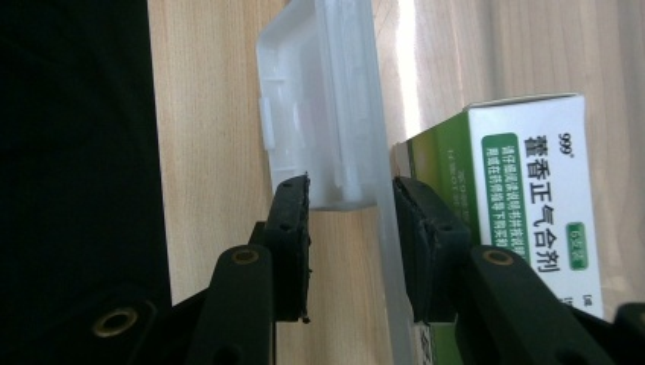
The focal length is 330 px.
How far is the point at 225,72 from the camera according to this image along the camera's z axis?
7.05 inches

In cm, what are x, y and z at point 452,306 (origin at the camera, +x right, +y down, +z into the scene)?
(3.0, 2.9, 7.6)

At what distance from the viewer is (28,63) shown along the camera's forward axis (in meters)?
0.236

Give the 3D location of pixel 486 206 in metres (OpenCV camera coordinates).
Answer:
(0.042, 0.006, 0.083)

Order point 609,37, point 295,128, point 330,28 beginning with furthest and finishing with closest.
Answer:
1. point 609,37
2. point 295,128
3. point 330,28

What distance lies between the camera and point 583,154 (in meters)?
0.080

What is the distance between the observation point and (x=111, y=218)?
23.0 centimetres

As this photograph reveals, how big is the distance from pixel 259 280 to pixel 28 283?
25.7 cm

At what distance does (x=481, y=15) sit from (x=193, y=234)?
0.639 ft

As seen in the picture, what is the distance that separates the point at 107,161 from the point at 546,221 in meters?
0.257

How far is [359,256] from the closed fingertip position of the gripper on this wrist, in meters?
0.074

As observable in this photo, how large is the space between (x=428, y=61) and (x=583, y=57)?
0.266 feet

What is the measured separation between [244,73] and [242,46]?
15 mm

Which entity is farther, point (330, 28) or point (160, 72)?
point (160, 72)

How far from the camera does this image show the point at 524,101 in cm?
8.1

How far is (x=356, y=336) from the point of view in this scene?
0.179m

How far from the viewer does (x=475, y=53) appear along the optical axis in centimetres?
17.5

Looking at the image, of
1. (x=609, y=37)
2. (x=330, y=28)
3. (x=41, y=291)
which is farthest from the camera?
(x=41, y=291)

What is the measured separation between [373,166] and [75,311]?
25.5 centimetres

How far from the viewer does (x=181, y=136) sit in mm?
180

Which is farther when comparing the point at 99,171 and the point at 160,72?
the point at 99,171

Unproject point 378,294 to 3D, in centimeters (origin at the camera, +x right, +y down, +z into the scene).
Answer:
(3.1, 6.0, 17.8)

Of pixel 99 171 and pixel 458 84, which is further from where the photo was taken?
pixel 99 171

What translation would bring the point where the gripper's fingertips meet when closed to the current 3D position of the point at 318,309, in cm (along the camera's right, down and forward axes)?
(-1.0, 6.0, 6.7)

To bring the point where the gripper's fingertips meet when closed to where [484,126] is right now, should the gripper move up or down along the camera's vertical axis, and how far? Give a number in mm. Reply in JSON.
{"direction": "up", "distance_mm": 22}

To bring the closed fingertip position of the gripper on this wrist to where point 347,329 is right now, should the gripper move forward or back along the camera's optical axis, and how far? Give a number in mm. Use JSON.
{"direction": "forward", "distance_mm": 66}

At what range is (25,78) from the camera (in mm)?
235
